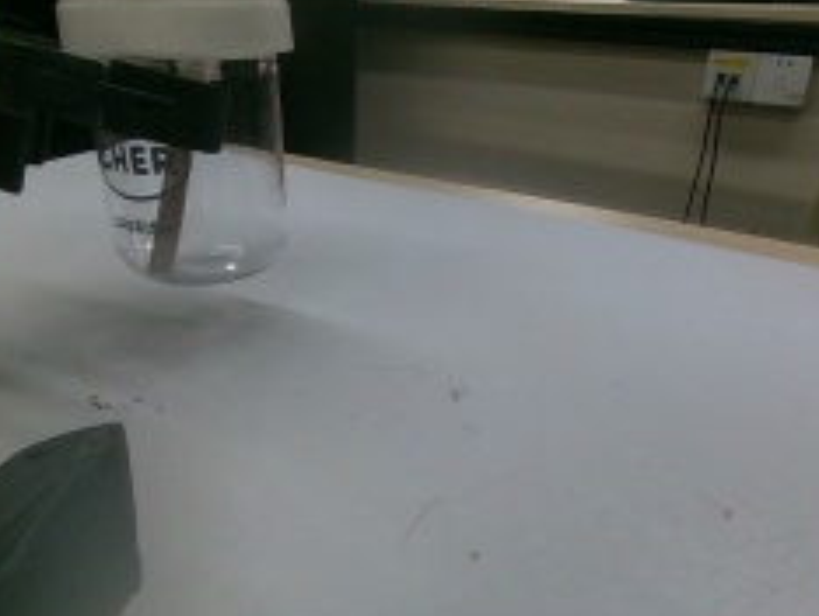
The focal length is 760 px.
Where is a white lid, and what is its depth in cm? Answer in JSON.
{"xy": [222, 22], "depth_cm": 25.5}
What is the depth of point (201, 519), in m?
0.22
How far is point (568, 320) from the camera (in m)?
0.34
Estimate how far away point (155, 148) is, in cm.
27.1
